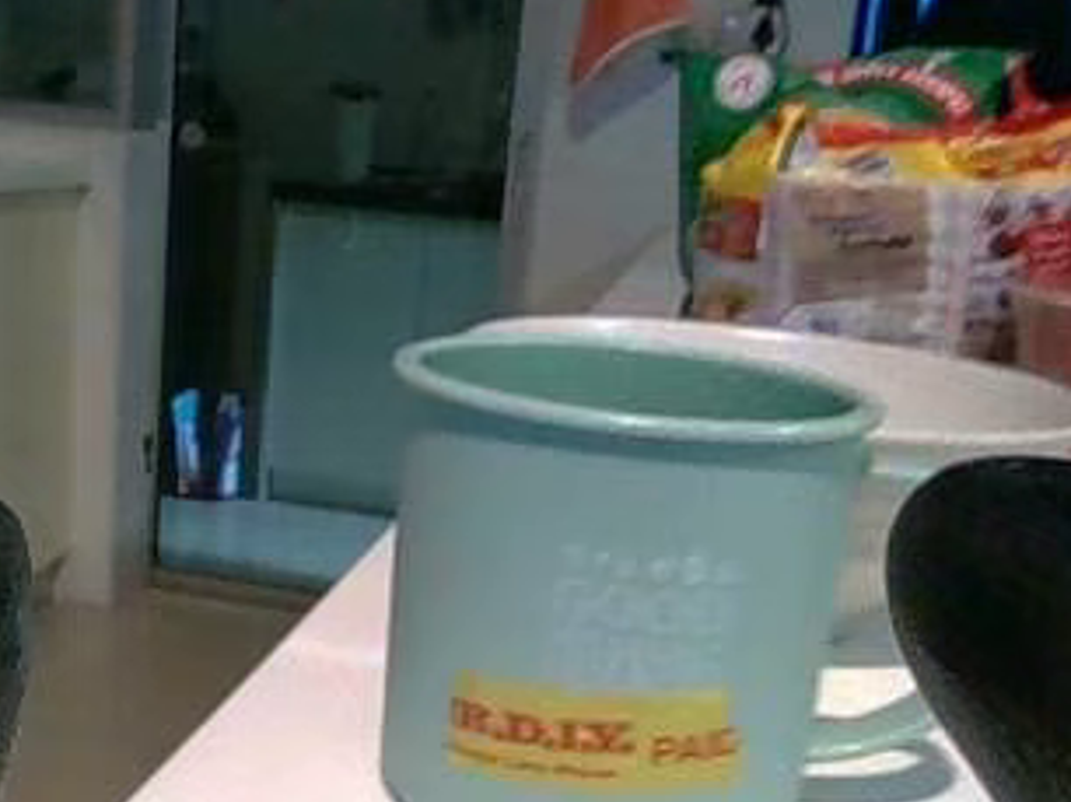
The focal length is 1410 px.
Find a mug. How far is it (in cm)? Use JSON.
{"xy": [624, 614], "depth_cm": 22.5}
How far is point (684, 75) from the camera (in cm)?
65.9
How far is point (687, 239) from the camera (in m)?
0.633
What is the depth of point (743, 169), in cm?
54.6
